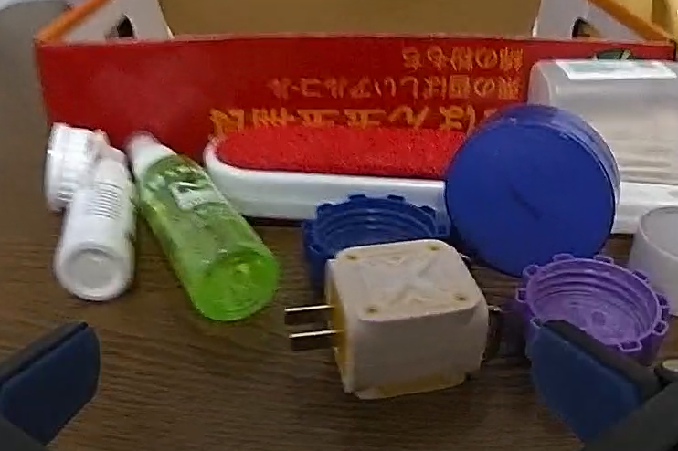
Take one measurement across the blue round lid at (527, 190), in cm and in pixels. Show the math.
Real span ≈ 6.4 cm
Endpoints: (447, 212), (614, 167)
Span in pixels = √((614 − 447)² + (212 − 167)²) = 173 px
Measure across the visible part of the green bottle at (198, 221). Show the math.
Real span ≈ 3.0 cm
Endpoints: (161, 243), (230, 204)
Span in pixels = √((230 − 161)² + (243 − 204)²) = 79 px
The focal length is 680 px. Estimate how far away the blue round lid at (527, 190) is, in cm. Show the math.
Distance from the camera = focal length × real span / span in pixels = 680 × 6.4 / 173 = 25.2 cm
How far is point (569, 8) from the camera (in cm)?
46.1
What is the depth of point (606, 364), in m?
0.106
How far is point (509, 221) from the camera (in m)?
0.246
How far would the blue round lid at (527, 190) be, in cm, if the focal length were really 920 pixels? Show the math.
Distance from the camera = focal length × real span / span in pixels = 920 × 6.4 / 173 = 34.0 cm
